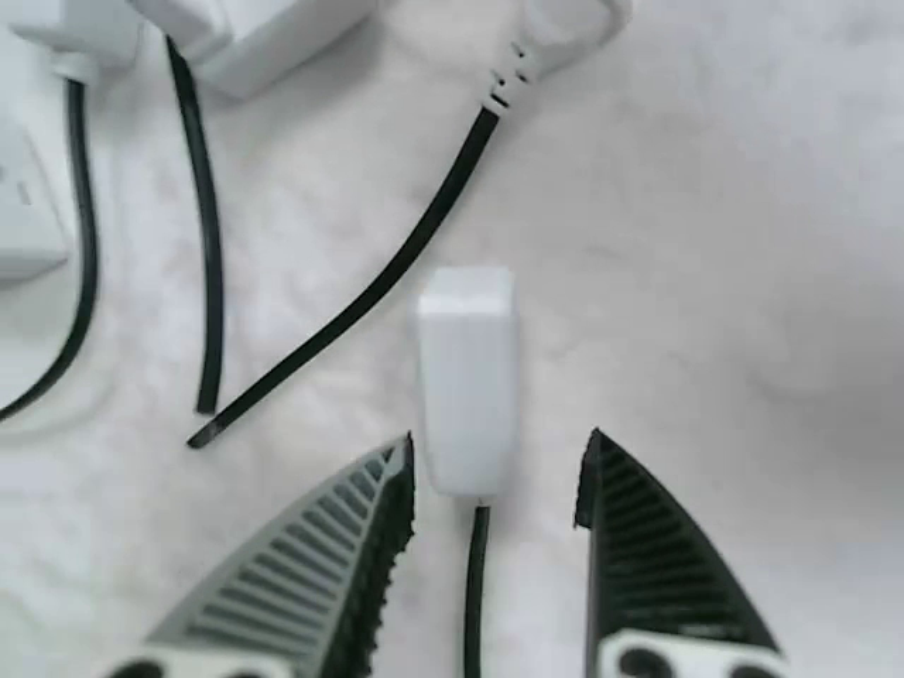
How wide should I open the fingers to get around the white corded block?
0.023 m
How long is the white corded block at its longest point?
0.057 m
